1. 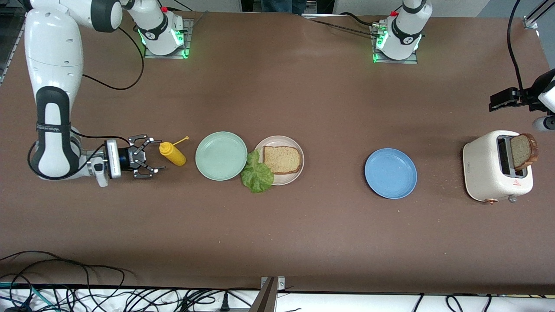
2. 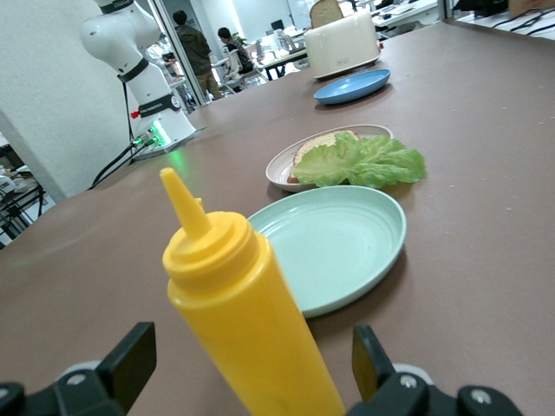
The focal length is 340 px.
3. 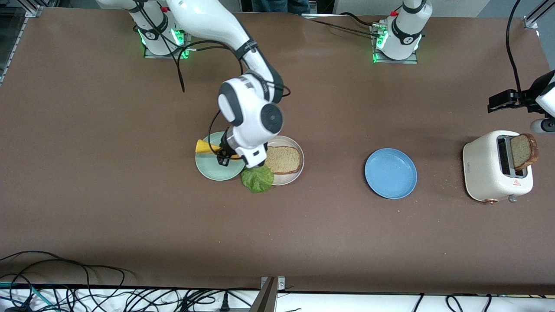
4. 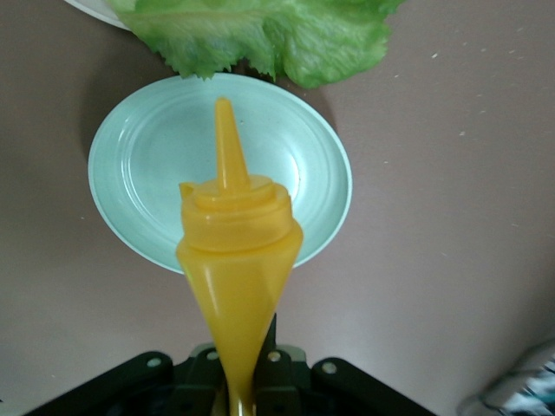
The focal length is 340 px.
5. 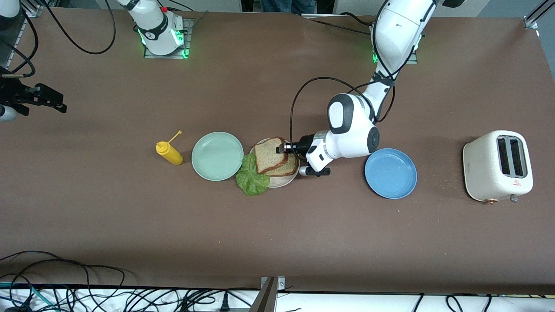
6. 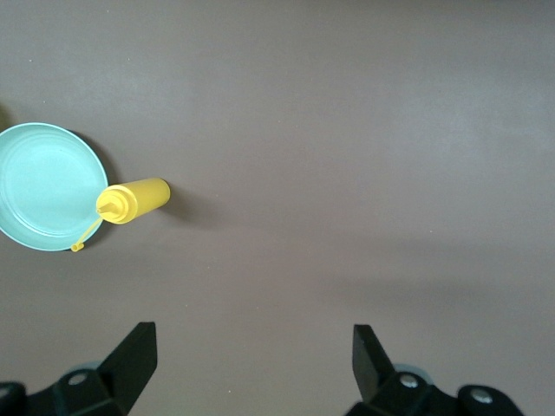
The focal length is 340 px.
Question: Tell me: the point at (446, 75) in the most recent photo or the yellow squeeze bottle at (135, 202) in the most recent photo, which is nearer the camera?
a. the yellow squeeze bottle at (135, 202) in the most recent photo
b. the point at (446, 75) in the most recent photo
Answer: a.

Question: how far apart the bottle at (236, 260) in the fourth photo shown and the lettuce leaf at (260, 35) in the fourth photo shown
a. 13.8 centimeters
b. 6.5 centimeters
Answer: a.

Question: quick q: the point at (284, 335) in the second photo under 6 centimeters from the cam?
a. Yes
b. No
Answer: b.

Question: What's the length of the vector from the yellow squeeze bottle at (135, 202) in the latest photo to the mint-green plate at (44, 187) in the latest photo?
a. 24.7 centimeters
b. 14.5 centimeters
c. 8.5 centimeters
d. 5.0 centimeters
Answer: a.

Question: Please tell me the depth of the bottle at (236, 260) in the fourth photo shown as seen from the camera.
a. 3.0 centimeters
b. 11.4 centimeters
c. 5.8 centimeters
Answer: b.

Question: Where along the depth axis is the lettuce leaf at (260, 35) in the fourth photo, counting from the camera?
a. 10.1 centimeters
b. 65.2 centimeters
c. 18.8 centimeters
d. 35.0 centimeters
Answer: c.

